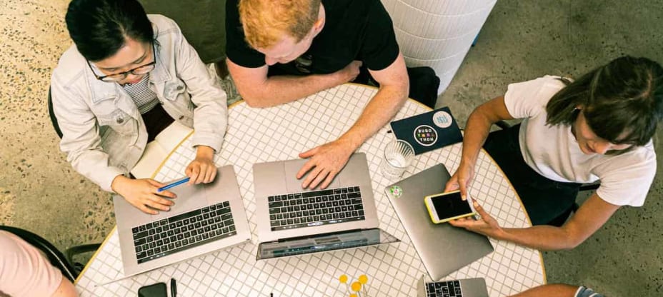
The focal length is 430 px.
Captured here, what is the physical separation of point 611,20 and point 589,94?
2.01 metres

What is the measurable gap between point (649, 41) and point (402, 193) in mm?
2368

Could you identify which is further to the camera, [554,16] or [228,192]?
[554,16]

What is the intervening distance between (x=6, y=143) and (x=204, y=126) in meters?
1.54

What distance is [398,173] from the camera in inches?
54.9

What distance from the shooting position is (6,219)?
2.12 metres

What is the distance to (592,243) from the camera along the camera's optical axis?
2.21 meters

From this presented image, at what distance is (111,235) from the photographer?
1293 millimetres

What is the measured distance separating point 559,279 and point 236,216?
169 centimetres

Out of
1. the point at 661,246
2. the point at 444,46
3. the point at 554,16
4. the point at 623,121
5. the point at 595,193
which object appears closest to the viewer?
the point at 623,121

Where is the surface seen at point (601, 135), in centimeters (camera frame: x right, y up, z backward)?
(74, 4, -117)

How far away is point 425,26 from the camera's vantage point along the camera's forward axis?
5.87 ft

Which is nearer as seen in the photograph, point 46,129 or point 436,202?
point 436,202

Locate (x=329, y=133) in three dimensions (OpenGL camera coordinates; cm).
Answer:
(-1, 5, -149)

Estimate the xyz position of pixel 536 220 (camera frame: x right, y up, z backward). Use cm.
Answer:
(79, -27, -164)

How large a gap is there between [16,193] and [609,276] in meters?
3.02

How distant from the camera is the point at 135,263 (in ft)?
4.08

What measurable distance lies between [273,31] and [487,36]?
1.93 meters

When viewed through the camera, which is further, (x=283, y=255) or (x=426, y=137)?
(x=426, y=137)

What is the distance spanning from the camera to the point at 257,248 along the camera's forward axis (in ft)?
4.31

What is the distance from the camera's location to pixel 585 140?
1258mm

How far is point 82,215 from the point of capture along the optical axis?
7.01 ft

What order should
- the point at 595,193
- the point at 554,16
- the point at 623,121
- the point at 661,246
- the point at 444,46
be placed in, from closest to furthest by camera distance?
the point at 623,121 < the point at 595,193 < the point at 444,46 < the point at 661,246 < the point at 554,16
